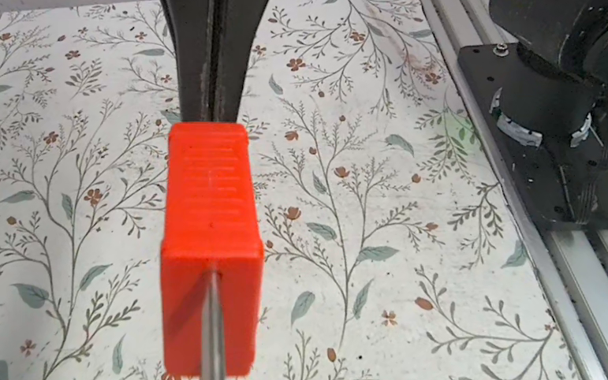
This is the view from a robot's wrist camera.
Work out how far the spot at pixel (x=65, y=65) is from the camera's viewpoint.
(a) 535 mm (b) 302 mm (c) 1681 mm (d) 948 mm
(a)
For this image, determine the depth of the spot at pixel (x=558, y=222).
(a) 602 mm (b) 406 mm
(b)
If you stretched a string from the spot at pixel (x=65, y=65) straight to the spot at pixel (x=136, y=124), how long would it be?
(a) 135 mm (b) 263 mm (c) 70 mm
(a)
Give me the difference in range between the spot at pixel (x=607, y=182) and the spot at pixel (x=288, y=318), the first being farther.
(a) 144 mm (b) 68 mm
(b)
